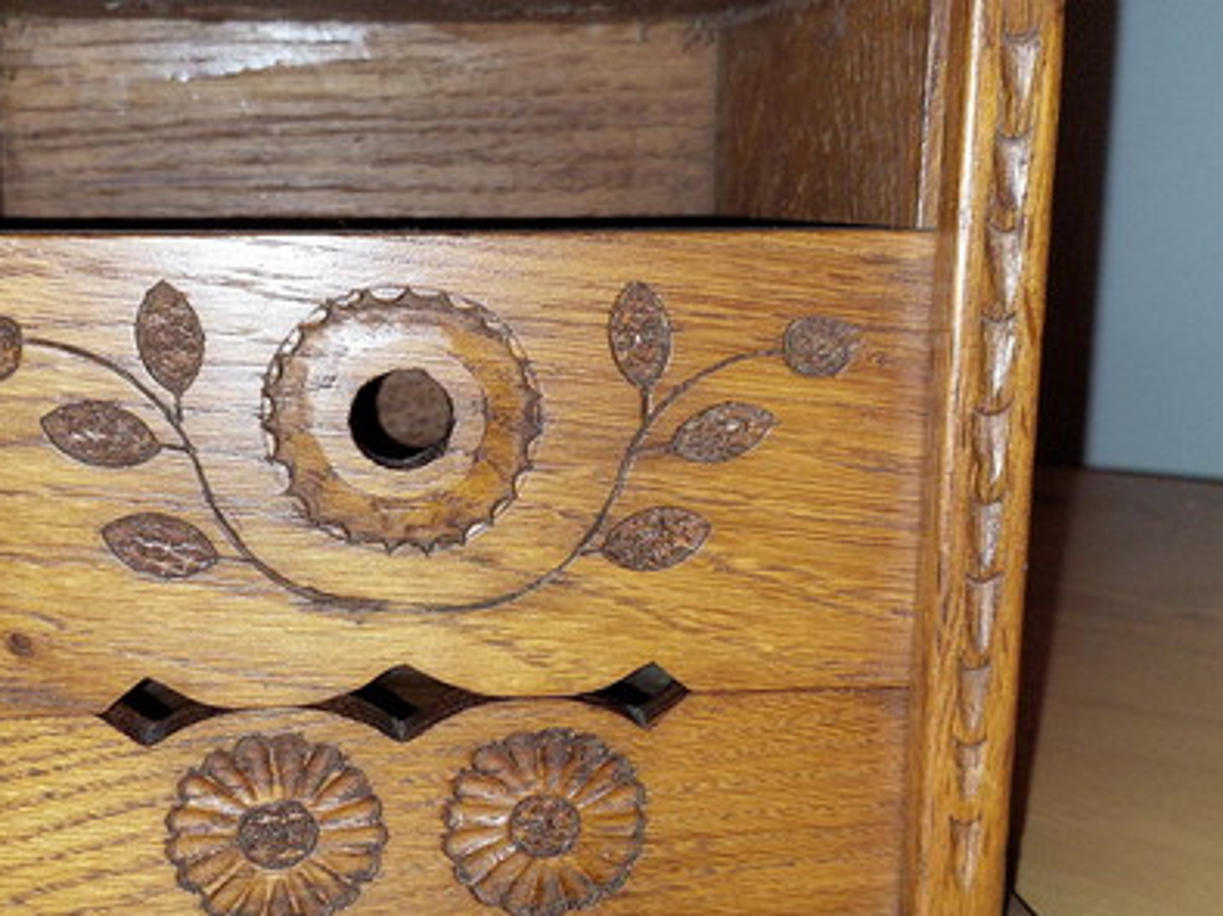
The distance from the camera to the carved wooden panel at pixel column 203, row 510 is 15 inches.
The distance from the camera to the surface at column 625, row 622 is 15 inches.
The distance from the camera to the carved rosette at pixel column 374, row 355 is 15 inches.
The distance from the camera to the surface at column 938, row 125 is 15 inches.
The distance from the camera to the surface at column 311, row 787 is 15 inches.
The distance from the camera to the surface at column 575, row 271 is 15 inches.
